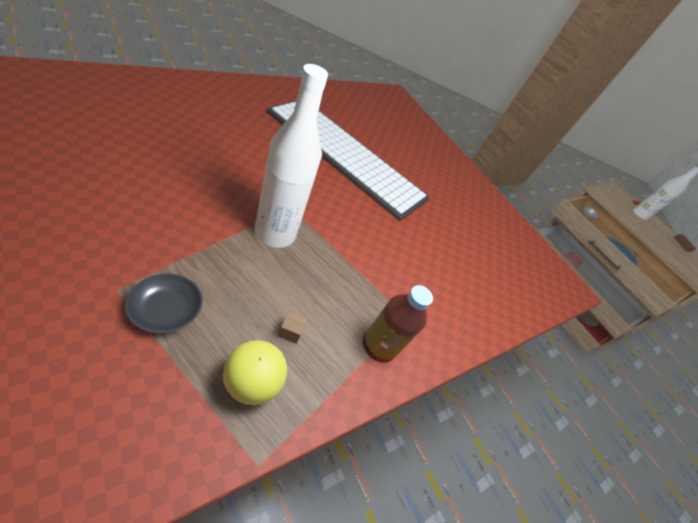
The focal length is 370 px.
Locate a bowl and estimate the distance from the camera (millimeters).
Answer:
(164, 302), 527 millimeters

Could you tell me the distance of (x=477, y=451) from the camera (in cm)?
135.5

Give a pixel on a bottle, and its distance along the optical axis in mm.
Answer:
(397, 324), 505 mm

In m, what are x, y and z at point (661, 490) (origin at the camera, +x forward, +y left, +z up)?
(1.500, -1.269, -0.929)

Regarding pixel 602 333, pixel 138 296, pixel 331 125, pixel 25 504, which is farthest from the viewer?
pixel 602 333

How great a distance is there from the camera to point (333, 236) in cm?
72.1

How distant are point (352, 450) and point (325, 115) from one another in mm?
1042

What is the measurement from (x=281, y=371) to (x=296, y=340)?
0.296ft

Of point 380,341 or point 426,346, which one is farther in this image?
point 426,346

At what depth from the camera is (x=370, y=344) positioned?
22.38 inches

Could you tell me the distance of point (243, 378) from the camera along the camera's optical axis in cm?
43.6

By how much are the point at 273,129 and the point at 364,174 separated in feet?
0.801

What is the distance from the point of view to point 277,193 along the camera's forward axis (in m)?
0.567

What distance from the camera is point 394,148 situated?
3.282 ft

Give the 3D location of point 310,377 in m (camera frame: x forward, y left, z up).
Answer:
(0.531, 0.056, -0.167)

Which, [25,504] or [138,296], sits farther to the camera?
[138,296]

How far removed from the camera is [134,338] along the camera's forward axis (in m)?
0.488

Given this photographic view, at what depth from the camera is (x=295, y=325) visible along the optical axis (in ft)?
1.772

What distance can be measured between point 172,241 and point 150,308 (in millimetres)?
128

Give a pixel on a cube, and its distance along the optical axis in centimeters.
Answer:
[292, 327], 53.7 centimeters
